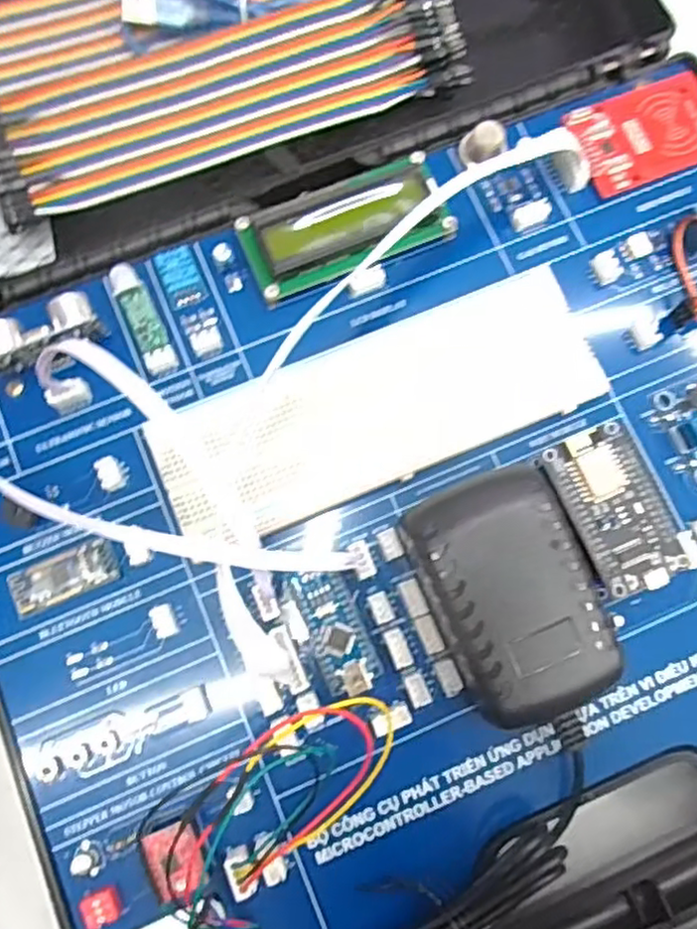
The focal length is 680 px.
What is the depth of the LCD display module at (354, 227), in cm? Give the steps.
Endpoints: (246, 259), (432, 186)
Real size ≈ 7.8 cm
Apparent size = √((432 − 246)² + (259 − 186)²) = 200 px
Distance from the camera = focal length × real size / apparent size = 680 × 7.8 / 200 = 26.5 cm
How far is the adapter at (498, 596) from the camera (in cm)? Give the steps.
Endpoints: (466, 480), (562, 714)
Real size ≈ 8.5 cm
Apparent size = √((562 − 466)² + (714 − 480)²) = 253 px
Distance from the camera = focal length × real size / apparent size = 680 × 8.5 / 253 = 22.8 cm
